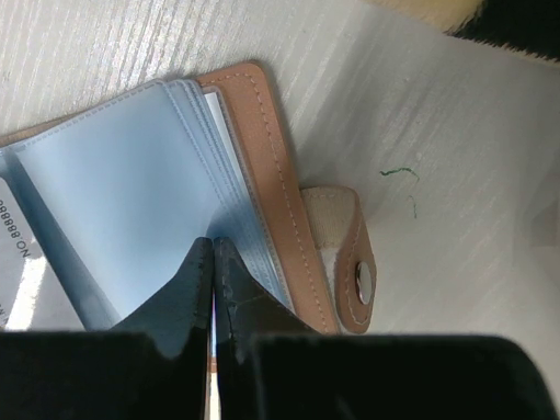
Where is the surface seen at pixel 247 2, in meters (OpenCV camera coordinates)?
(-0.009, -0.055, 0.124)

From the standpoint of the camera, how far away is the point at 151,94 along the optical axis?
0.132 metres

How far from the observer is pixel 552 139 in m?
0.134

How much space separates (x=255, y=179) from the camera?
13.9cm

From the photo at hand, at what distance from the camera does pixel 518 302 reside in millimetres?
155

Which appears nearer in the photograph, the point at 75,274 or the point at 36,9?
the point at 36,9

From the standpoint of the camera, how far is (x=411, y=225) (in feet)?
0.483

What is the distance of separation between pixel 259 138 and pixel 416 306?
0.075 metres

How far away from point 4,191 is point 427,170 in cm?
12.7

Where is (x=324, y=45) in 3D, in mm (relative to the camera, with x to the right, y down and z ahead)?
(12, -44, 128)

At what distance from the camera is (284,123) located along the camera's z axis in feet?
0.450

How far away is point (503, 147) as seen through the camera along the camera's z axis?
0.444 feet

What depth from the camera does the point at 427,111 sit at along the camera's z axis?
0.436 ft

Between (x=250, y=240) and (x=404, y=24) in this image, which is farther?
(x=250, y=240)

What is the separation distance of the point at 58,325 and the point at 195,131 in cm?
8.2

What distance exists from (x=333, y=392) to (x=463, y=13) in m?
0.100

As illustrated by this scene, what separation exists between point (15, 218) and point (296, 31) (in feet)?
0.334

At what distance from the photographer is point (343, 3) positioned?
0.404 ft

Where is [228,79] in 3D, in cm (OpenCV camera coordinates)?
(-1.4, -3.6, 12.9)

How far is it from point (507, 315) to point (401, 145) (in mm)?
65
